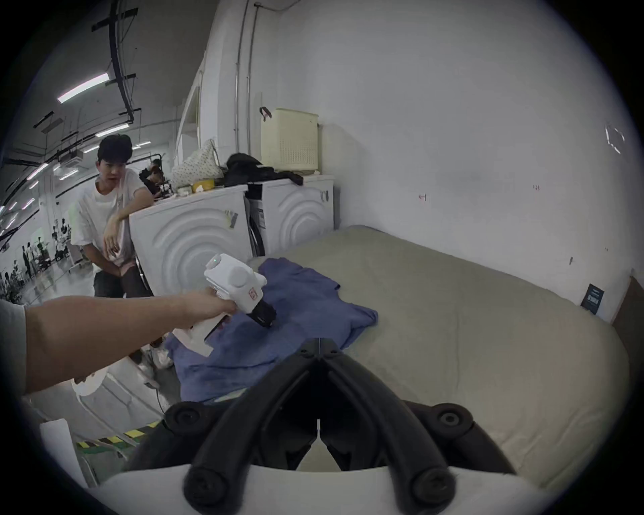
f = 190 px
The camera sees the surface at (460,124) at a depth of 65.1 centimetres.
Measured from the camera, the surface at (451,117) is 66.6 centimetres away.
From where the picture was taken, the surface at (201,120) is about 158.0 centimetres away.
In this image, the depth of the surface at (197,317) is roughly 27.8 centimetres.
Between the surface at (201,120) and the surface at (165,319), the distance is 251.1 centimetres.
